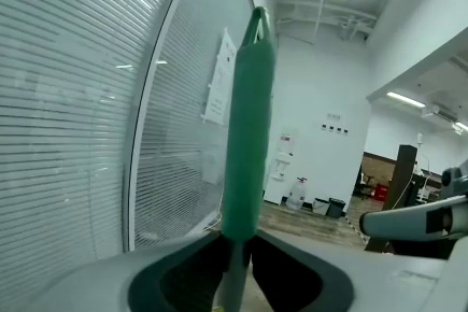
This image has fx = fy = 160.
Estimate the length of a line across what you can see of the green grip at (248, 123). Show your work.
Physical span ~ 2.0 cm
Opposite edges: (229, 122), (269, 126)
Span in the image = sqrt((269 - 229)**2 + (126 - 122)**2) = 40 px
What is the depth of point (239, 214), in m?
0.08
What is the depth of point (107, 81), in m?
0.44
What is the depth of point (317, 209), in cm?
253.6
